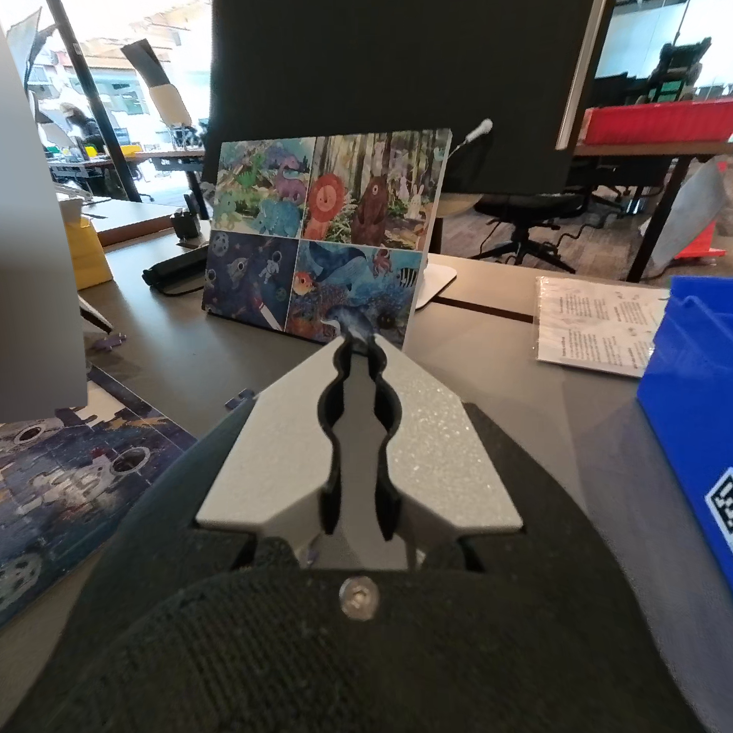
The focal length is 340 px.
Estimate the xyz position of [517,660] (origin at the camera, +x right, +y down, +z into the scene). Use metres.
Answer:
(0.020, 0.039, 0.044)

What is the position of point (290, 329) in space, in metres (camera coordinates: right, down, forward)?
(-0.090, -0.044, 0.394)

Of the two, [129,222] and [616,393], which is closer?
[616,393]

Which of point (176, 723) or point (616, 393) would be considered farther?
point (616, 393)

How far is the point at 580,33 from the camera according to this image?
0.268m

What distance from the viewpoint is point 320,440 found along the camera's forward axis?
8.2 cm

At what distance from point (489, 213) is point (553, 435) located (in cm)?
202.3

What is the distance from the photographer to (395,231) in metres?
0.331

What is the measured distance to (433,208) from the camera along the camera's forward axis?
31.4 cm

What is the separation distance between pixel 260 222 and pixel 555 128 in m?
0.313

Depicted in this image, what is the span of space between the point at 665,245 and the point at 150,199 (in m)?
4.927

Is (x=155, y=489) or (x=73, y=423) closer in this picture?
(x=155, y=489)

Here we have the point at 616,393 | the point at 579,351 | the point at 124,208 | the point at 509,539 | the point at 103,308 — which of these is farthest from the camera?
the point at 124,208

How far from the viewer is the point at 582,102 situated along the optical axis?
27.7 centimetres

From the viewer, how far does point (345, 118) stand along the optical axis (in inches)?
14.02

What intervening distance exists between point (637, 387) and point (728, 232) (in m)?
3.642

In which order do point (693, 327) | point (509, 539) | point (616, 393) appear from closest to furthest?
point (509, 539) → point (693, 327) → point (616, 393)

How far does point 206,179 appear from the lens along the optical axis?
464mm

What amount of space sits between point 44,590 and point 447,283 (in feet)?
1.623

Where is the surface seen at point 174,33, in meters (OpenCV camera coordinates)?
(-2.834, -4.909, 4.897)

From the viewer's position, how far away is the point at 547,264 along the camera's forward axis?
233.9cm

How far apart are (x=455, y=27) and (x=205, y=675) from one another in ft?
1.446

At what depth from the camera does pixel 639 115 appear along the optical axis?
1145 millimetres
